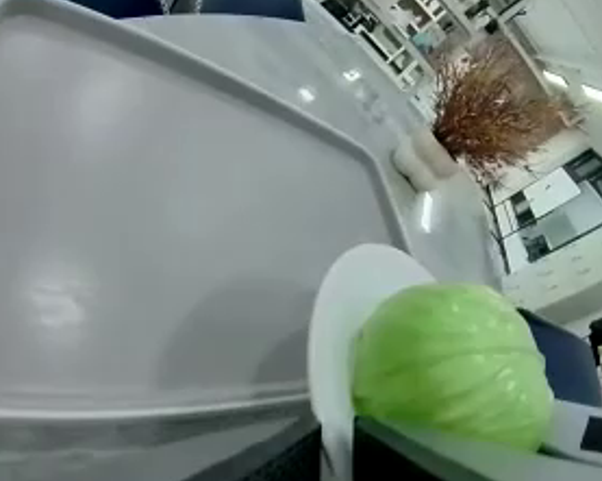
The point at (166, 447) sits fourteen centimetres from the camera.
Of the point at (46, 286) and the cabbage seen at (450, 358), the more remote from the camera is the point at (46, 286).
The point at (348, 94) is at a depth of fifty-six centimetres.
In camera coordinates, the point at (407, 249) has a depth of thirty-two centimetres.
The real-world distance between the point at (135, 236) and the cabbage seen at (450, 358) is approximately seventeen centimetres.
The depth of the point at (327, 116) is forty-four centimetres.
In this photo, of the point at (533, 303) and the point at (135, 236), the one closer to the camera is the point at (135, 236).
